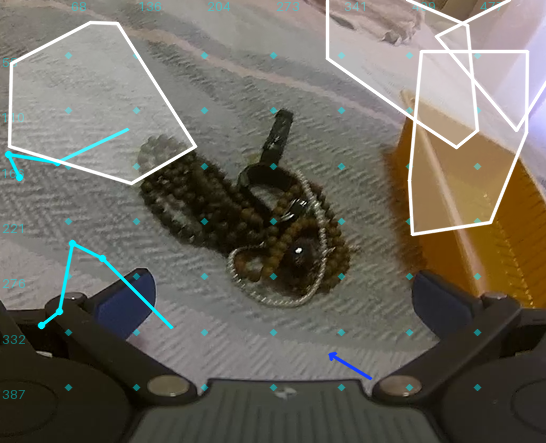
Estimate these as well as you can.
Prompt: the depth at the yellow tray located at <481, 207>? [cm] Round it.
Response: That's 44 cm.

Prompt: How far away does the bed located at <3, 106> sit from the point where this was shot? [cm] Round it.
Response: Maybe 22 cm.

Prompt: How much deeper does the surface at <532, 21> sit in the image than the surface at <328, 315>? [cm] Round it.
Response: That's about 117 cm.

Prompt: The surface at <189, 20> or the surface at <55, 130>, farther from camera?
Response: I think the surface at <189, 20>.

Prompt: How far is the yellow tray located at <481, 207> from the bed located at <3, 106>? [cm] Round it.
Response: approx 49 cm

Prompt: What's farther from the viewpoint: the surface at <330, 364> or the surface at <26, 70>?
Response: It's the surface at <26, 70>.

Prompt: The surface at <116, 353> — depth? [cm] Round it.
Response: Depth: 7 cm.

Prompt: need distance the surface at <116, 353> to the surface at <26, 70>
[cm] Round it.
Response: Around 30 cm.

